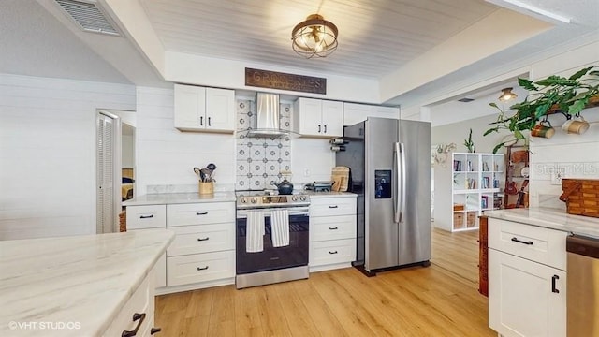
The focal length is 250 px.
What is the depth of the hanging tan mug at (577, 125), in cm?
177.5
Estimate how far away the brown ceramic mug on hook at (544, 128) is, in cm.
198.9
